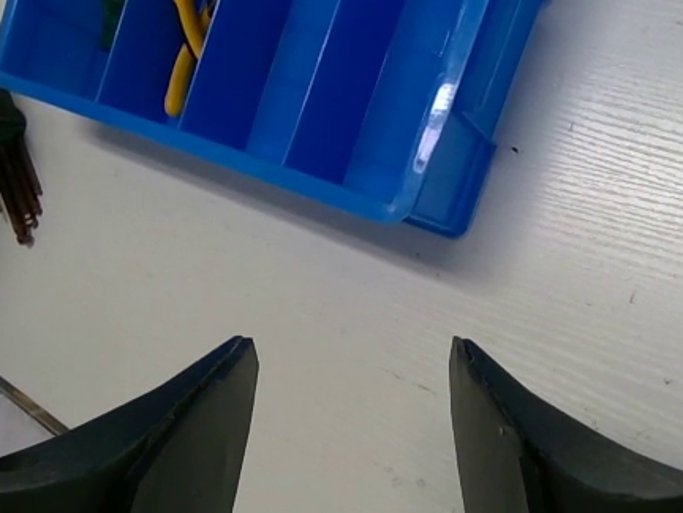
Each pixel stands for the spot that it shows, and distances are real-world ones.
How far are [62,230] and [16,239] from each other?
64 mm

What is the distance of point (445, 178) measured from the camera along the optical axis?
295 millimetres

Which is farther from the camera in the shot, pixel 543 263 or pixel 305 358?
pixel 305 358

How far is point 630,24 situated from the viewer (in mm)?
303

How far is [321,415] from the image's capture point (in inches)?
14.79

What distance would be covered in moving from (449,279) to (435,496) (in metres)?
0.119

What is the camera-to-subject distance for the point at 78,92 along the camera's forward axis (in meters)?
0.488

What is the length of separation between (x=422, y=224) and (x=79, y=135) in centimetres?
33.7

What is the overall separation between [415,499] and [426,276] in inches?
4.91

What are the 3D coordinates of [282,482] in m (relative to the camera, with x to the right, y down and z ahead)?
(-0.037, 0.142, 0.386)

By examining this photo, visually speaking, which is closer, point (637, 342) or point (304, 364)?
point (637, 342)

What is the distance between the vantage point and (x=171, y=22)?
17.27 inches

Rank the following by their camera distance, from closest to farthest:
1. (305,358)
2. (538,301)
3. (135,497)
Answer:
(135,497), (538,301), (305,358)

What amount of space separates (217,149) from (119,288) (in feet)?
0.681

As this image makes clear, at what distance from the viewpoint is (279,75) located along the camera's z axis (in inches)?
16.29

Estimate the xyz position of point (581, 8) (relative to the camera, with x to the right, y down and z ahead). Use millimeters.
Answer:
(124, -128, 317)

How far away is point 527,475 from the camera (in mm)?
74

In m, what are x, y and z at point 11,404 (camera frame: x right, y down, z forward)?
(-0.281, 0.126, 0.536)

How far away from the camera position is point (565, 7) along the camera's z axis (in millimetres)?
322

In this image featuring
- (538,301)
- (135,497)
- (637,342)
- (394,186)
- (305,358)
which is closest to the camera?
(135,497)

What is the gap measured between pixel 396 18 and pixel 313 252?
148 millimetres

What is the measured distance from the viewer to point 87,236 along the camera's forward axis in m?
0.507

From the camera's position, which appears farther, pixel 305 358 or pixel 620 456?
pixel 305 358
